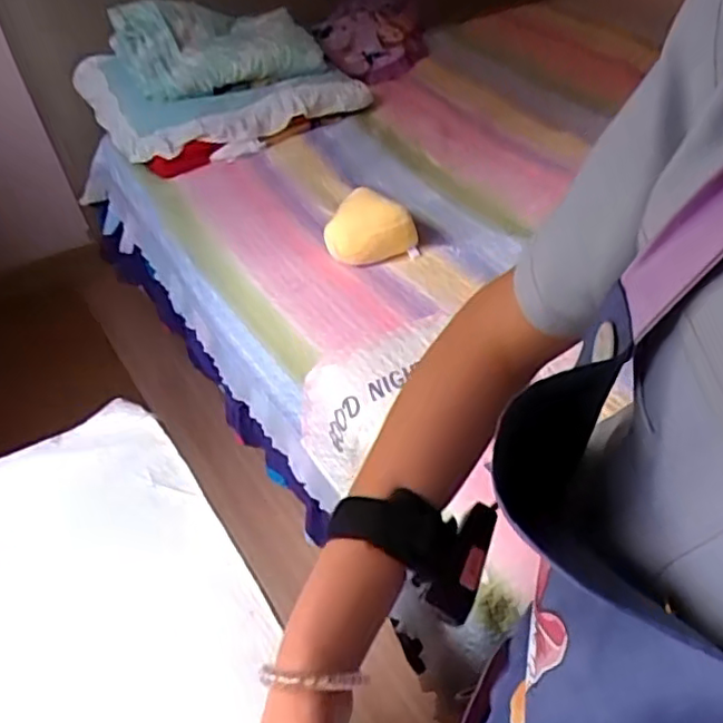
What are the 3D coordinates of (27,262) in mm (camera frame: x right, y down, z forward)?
(-1097, -320, 2470)

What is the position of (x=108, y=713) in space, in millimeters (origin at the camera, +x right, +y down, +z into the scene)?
(-223, 312, 620)

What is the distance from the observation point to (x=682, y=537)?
0.20 meters

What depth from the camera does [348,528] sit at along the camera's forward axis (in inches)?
15.03

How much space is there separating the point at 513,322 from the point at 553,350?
0.102 feet

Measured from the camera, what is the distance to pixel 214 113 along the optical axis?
2.18m

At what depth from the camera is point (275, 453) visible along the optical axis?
1587 mm

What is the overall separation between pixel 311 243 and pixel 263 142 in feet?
2.11

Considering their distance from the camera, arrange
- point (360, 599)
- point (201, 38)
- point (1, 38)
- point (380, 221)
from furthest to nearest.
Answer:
1. point (201, 38)
2. point (1, 38)
3. point (380, 221)
4. point (360, 599)

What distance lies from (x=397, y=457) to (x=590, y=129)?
2129 mm

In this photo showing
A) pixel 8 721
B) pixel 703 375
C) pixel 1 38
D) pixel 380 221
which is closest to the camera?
pixel 703 375

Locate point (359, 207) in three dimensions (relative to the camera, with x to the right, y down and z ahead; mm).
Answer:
(-1, -346, 1638)

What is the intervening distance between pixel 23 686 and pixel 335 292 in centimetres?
99.3

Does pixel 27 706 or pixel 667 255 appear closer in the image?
pixel 667 255

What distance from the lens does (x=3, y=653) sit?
0.68m

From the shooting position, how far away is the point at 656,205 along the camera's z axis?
0.796 feet

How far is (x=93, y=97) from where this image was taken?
6.853ft

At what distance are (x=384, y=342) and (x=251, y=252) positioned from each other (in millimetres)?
376

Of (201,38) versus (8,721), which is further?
(201,38)

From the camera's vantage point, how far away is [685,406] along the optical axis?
21.6 cm

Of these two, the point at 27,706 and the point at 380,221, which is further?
the point at 380,221

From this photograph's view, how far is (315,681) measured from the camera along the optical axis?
340 mm

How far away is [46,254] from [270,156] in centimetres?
89.2
